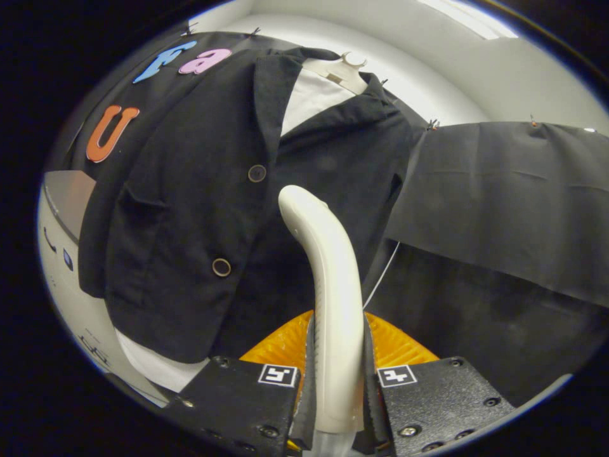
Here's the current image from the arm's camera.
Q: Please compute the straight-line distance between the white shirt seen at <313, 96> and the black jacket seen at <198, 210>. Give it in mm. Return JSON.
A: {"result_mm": 236}
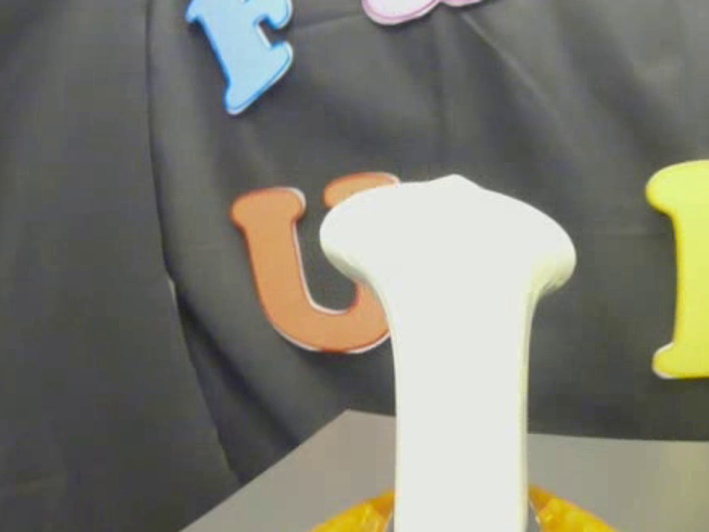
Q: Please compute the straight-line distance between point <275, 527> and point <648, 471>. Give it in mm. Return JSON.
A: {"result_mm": 353}
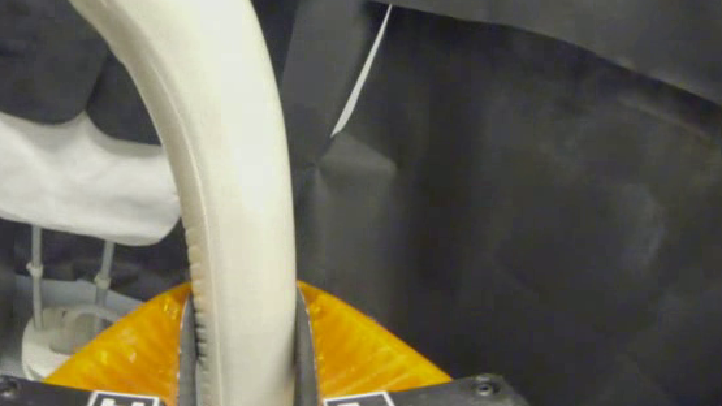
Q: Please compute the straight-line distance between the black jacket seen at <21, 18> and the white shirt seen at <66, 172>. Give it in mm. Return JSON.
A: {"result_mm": 247}
